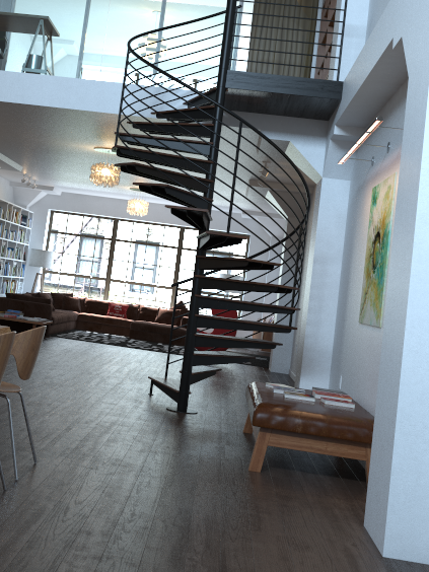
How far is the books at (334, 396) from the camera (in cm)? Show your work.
Edge pixels: (312, 393), (352, 399)
Physical span ~ 32.0 cm
Span in pixels = sqrt((352 - 312)**2 + (399 - 393)**2) = 40 px
Focal length ~ 900 px
Depth = focal length * physical span / span in pixels = 900 * 32.0 / 40 = 720.0 cm
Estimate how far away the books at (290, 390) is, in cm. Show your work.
Edge pixels: (273, 389), (306, 391)
Physical span ~ 25.9 cm
Span in pixels = sqrt((306 - 273)**2 + (391 - 389)**2) = 33 px
Depth = focal length * physical span / span in pixels = 900 * 25.9 / 33 = 706.4 cm
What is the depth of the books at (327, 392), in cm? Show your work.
Edge pixels: (312, 393), (347, 393)
Physical span ~ 28.9 cm
Span in pixels = 347 - 312 = 35 px
Depth = focal length * physical span / span in pixels = 900 * 28.9 / 35 = 743.1 cm
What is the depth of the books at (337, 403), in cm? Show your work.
Edge pixels: (320, 399), (355, 405)
Physical span ~ 26.7 cm
Span in pixels = sqrt((355 - 320)**2 + (405 - 399)**2) = 36 px
Depth = focal length * physical span / span in pixels = 900 * 26.7 / 36 = 667.5 cm
